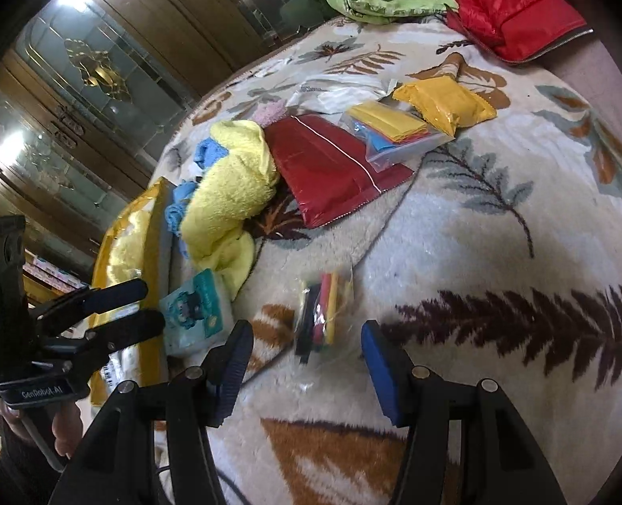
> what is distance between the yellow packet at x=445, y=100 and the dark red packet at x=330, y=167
The distance separating the yellow packet at x=445, y=100 and the dark red packet at x=330, y=167 is roughly 0.112 m.
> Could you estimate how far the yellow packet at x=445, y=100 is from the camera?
Looking through the camera, the yellow packet at x=445, y=100 is about 0.145 m away.
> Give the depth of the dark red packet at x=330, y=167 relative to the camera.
In camera coordinates, the dark red packet at x=330, y=167 has a depth of 0.165 m.
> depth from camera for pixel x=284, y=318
Pixel x=284, y=318 has a depth from the camera of 0.141 m.
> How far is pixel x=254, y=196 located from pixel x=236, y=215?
In the real scene, pixel x=254, y=196 and pixel x=236, y=215 are separated by 0.021 m, point to point.
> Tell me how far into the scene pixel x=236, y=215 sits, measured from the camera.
The distance between the lens and pixel x=236, y=215 is 0.191 m.
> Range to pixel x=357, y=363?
The photo places pixel x=357, y=363 at a depth of 0.125 m.
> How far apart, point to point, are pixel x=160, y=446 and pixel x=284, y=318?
A string stretched from pixel x=160, y=446 to pixel x=284, y=318 would measure 0.178 m.
